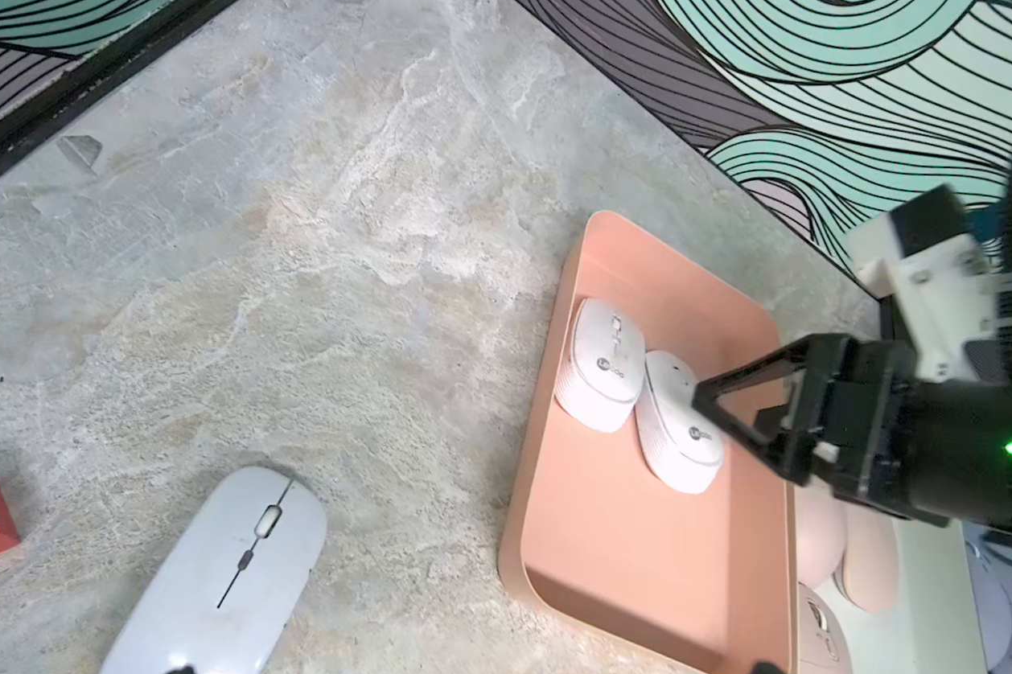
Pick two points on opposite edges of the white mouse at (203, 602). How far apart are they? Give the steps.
Physical span ≈ 5.5 cm
Edges: (155, 574), (274, 644)
Apparent span = sqrt((274 - 155)^2 + (644 - 574)^2) = 138 px
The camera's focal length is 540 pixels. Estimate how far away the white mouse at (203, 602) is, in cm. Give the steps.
Depth = focal length * physical span / apparent span = 540 * 5.5 / 138 = 21.5 cm
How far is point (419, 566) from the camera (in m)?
0.286
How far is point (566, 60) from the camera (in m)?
0.509
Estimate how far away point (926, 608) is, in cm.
42.3
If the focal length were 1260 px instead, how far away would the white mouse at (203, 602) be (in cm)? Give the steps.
Depth = focal length * physical span / apparent span = 1260 * 5.5 / 138 = 50.2 cm
